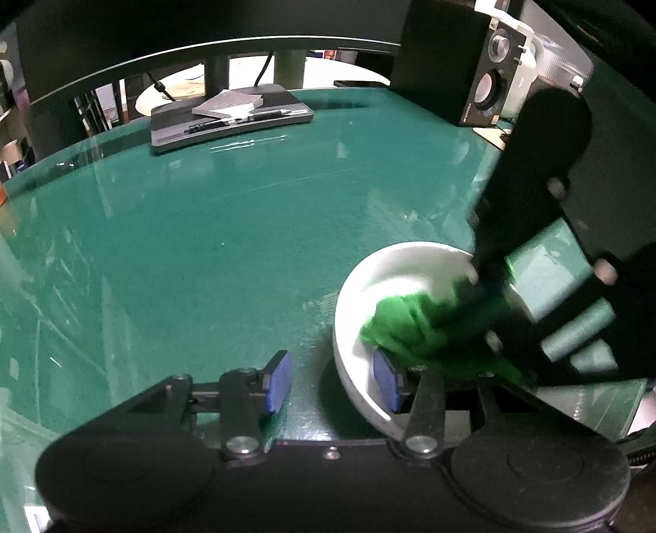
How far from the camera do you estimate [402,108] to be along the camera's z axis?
475 millimetres

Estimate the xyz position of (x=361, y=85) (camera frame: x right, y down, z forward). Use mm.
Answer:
(74, -510, 666)

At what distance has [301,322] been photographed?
0.190 metres

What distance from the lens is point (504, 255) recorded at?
12.7cm

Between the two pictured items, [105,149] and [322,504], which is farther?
[105,149]

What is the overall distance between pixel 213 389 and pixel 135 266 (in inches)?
6.48

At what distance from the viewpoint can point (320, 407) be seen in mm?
158

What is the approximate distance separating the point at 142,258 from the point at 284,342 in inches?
5.28

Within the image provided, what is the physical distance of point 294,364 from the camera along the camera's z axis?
6.77 inches

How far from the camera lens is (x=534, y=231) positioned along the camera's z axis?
0.107 metres

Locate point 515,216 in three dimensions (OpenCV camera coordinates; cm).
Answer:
(8.3, -3.0, 11.8)

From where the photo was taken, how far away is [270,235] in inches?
9.20

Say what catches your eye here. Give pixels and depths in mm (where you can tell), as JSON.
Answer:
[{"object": "crumpled green cloth", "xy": [402, 324], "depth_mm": 151}, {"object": "speaker", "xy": [484, 85], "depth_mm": 417}, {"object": "glass-topped green table", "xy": [205, 225]}, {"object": "white bowl", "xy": [393, 266], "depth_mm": 164}]

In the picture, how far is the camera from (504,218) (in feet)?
0.410

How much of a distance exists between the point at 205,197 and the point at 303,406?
204 mm

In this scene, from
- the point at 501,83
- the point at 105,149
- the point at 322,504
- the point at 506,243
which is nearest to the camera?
the point at 322,504

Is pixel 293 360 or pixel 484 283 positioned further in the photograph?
pixel 293 360

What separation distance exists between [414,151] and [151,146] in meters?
0.344
